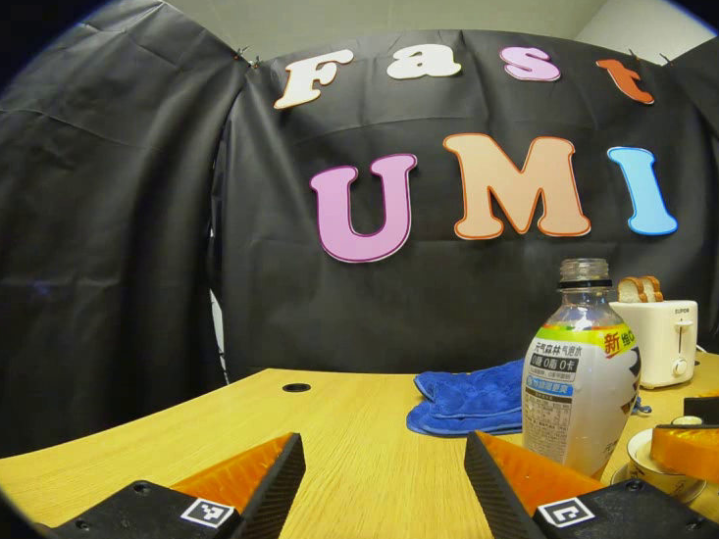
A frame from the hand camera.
**Question:** Verify: the surface at (368, 525) has smaller depth from the camera than the surface at (175, 231).
**Answer:** Yes

**Question:** Which is more close to camera, the surface at (641, 318) or the surface at (356, 225)?
**Answer:** The surface at (641, 318)

**Question:** Need the closer of the surface at (137, 431) and the surface at (140, 226) to the camera.
**Answer:** The surface at (137, 431)

